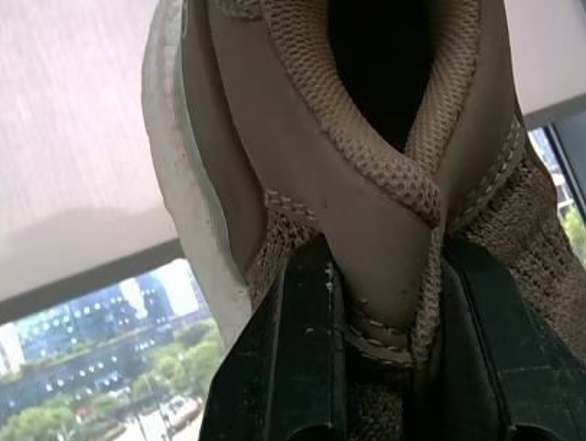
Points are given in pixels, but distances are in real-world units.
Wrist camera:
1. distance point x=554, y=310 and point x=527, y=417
43 mm
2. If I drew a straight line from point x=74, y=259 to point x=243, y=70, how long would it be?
741 mm
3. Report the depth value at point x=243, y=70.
85 mm
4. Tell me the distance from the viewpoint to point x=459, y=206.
89 mm
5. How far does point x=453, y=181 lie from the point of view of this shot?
83 mm
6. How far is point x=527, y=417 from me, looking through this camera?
59 mm
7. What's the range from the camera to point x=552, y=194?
103 mm
